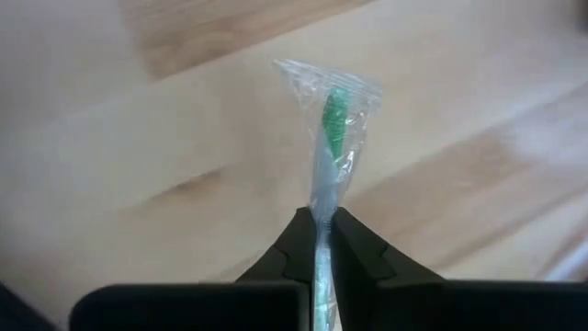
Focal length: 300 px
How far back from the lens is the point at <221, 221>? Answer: 14.6 centimeters
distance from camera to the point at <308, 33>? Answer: 12.1 centimeters
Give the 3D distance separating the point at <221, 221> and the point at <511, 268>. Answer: 25.3 centimeters
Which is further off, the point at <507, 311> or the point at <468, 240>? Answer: the point at <468, 240>
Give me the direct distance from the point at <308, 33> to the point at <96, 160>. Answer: 9.9 centimeters
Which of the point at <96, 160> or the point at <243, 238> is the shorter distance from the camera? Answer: the point at <96, 160>
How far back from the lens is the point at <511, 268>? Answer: 25.3 centimeters
